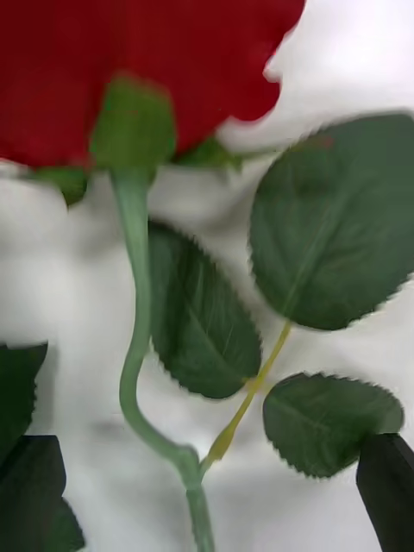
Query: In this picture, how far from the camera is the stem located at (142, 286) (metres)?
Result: Around 0.087 metres.
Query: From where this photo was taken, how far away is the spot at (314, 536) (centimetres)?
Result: That's 12.3 centimetres.
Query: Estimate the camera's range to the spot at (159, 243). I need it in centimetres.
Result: That's 10.2 centimetres.
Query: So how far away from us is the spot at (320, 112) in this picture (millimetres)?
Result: I'd estimate 103 millimetres.
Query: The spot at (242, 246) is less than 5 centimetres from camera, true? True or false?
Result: false
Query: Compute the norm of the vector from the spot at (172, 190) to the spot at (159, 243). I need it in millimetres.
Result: 19 millimetres or so.
